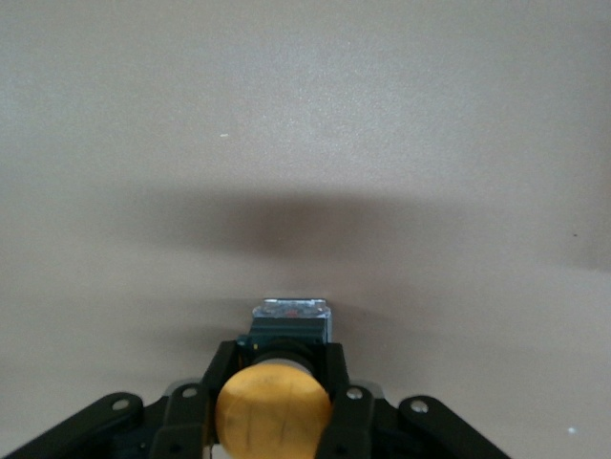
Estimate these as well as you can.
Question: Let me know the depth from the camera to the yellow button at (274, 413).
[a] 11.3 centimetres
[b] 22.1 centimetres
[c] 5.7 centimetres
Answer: [a]

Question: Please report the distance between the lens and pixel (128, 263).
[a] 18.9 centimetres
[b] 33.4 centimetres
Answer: [a]

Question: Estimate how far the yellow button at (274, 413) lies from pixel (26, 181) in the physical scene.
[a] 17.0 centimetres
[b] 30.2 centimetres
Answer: [a]

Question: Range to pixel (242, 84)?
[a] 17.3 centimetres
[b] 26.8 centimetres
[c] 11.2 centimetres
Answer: [a]

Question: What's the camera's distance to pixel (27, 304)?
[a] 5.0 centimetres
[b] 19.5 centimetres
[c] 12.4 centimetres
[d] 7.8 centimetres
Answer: [b]

